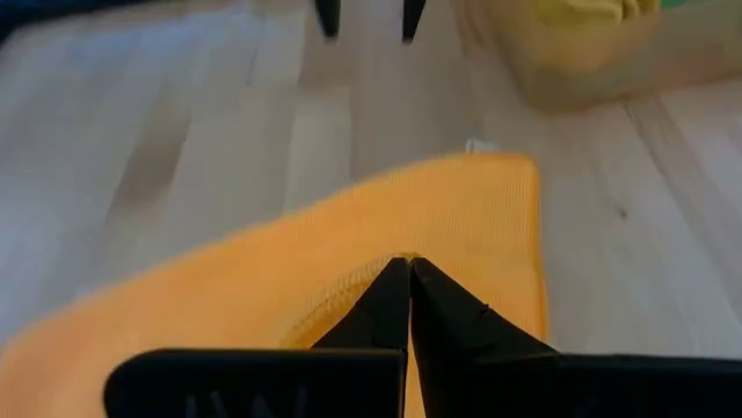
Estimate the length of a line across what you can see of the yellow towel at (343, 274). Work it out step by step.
True size ≈ 30.9 cm
Endpoints: (23, 332), (538, 240)
Size in the image = √((538 − 23)² + (332 − 240)²) = 523 px
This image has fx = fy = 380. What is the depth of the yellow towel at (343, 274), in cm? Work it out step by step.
Depth = focal length × true size / size in the image = 380 × 30.9 / 523 = 22.5 cm
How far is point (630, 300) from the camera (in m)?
0.19
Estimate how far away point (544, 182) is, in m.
0.23
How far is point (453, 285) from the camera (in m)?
0.08
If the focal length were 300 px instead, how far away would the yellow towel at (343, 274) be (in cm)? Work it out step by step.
Depth = focal length × true size / size in the image = 300 × 30.9 / 523 = 17.7 cm
